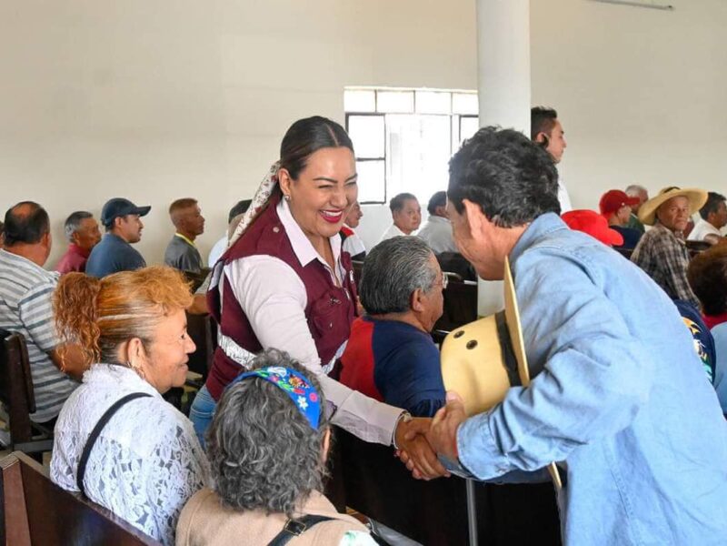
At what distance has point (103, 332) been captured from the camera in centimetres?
192

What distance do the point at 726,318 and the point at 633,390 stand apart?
191 cm

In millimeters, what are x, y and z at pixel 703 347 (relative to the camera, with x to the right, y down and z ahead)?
(926, 201, 2406)

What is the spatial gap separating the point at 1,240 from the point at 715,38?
10.3 m

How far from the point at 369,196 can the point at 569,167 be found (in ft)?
9.04

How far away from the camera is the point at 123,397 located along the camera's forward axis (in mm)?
1815

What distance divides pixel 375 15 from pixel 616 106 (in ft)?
12.1

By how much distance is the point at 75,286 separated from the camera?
1945 mm

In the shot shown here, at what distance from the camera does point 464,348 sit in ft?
5.03

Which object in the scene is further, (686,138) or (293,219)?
(686,138)

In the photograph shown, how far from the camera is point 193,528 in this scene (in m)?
1.50

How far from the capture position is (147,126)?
27.8ft

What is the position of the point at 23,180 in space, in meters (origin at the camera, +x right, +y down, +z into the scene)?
(-3.01, -0.82, 7.84)

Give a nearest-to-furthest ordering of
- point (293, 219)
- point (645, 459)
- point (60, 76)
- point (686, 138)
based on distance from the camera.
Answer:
point (645, 459)
point (293, 219)
point (60, 76)
point (686, 138)

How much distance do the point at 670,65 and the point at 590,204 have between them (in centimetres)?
242

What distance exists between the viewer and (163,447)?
1.76 meters

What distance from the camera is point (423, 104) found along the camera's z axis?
10.2m

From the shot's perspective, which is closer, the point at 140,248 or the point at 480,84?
the point at 480,84

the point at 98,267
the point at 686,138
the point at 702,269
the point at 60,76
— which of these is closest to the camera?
the point at 702,269

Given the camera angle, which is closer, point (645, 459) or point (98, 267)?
point (645, 459)

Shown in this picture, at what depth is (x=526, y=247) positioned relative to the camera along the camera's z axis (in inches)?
57.5

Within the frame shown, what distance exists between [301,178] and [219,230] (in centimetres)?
690

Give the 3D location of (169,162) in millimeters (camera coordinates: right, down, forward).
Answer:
(-1887, -1074, 8602)
